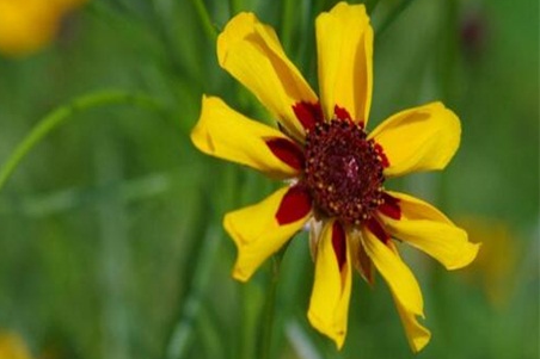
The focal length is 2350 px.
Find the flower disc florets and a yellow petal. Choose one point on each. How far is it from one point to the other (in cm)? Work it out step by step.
Flower disc florets: pixel (343, 171), depth ≈ 22.5 cm
Yellow petal: pixel (331, 289), depth ≈ 21.6 cm
Offset in the image plane ≈ 1.1 cm
Depth offset = 22.5 - 21.6 = 0.9 cm
Distance = √(offset in the image plane² + depth offset²) = √(1.1² + 0.9²) = 1.4 cm
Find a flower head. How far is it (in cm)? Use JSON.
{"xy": [332, 167], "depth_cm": 22.6}
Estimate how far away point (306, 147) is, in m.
0.22
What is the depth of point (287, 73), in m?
0.22
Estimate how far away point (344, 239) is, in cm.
22.3
